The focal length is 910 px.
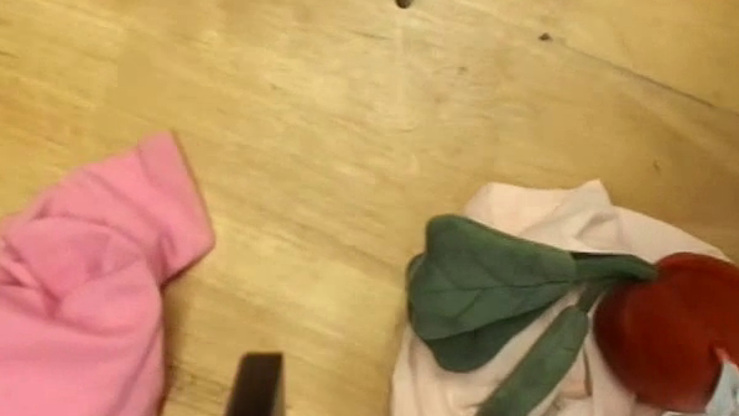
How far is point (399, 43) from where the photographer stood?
0.490m

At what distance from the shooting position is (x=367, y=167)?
483 millimetres

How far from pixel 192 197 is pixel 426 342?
14.5 centimetres

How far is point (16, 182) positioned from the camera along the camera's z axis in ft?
1.580

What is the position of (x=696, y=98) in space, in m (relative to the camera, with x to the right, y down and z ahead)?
(0.173, -0.058, 0.487)

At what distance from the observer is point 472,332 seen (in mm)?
426

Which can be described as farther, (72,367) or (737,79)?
(737,79)

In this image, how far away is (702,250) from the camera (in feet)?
1.552

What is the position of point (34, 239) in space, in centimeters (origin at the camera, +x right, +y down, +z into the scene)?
(-16.6, 1.6, 44.8)

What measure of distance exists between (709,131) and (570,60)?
0.083 metres

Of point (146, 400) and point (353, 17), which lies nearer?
point (146, 400)

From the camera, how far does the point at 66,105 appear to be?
48.6cm

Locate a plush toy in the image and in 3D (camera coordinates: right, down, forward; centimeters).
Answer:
(683, 323), at (13.7, 5.1, 39.5)

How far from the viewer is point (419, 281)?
1.302 feet

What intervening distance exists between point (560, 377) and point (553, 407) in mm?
15

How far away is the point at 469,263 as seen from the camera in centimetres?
39.2

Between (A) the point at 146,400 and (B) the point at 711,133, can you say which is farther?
(B) the point at 711,133
